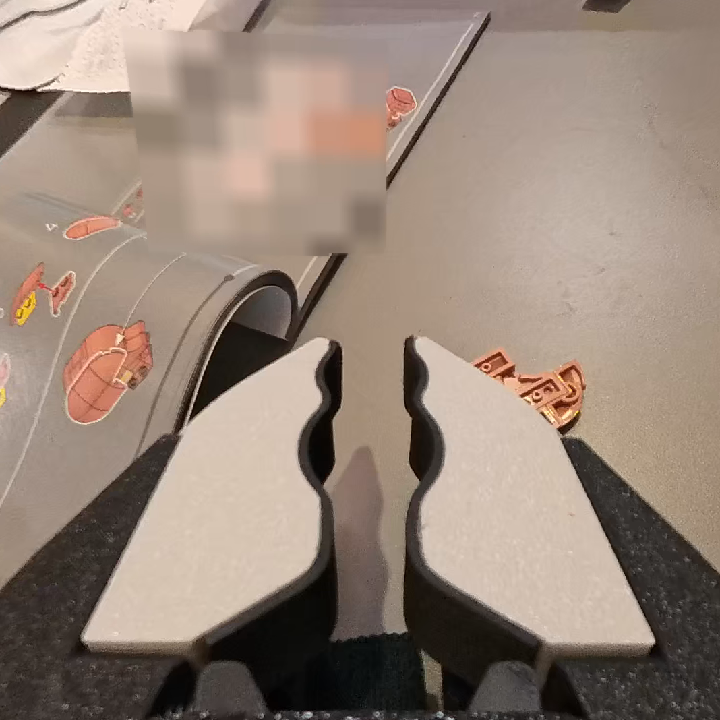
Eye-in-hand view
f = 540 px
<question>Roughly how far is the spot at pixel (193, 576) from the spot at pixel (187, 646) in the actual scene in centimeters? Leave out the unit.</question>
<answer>1.0</answer>
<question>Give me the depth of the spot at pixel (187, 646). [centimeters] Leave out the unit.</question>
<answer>6.1</answer>
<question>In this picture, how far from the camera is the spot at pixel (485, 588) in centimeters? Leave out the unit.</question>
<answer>6.6</answer>
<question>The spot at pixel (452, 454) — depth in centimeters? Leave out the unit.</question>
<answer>8.9</answer>
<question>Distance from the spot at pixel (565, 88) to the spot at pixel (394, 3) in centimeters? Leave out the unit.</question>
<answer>12.3</answer>
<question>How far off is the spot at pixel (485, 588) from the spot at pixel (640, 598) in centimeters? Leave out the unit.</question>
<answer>1.9</answer>
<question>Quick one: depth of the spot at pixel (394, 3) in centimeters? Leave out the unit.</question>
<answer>30.3</answer>
